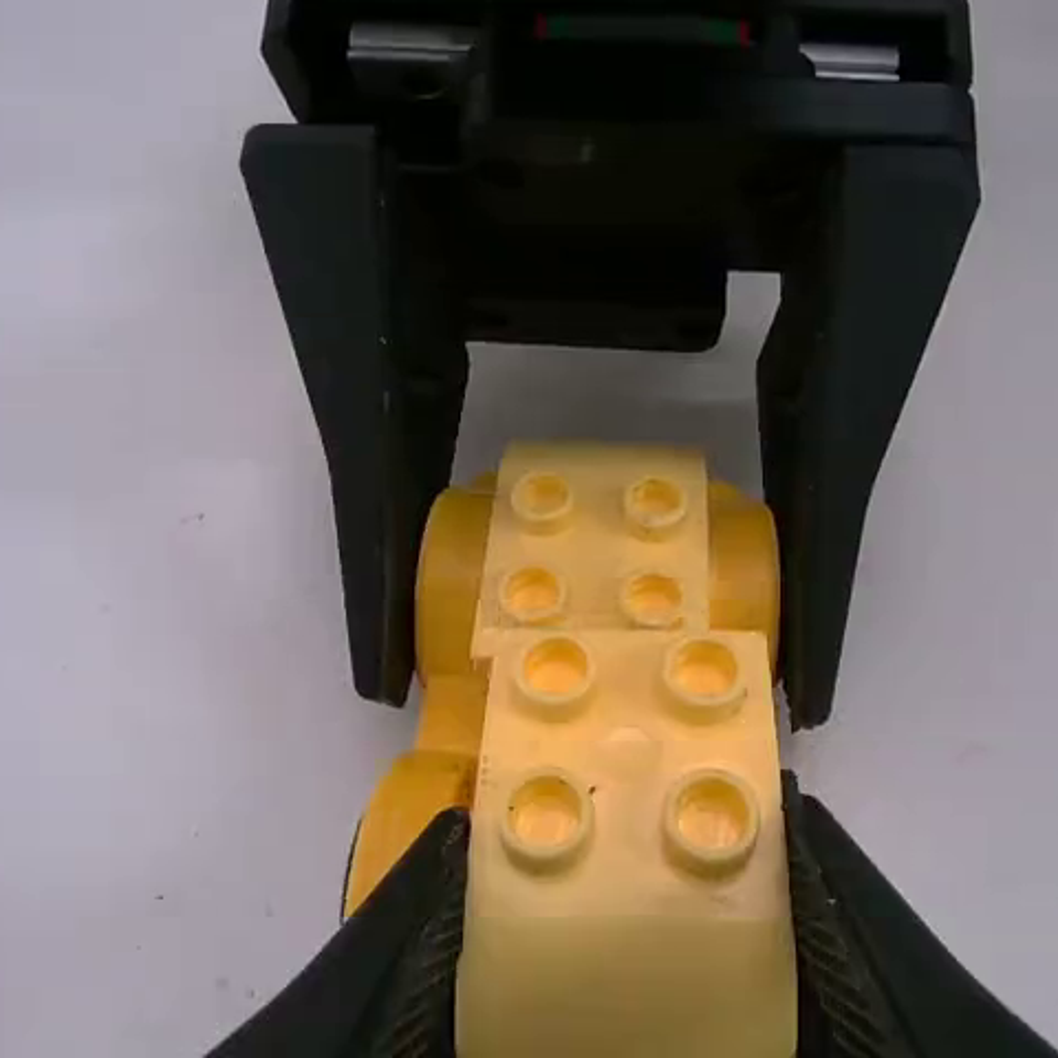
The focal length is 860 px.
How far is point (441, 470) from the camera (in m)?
0.140
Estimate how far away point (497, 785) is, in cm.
9.0
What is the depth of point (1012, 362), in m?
0.202
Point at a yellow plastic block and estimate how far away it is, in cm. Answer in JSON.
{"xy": [627, 880], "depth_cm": 8.3}
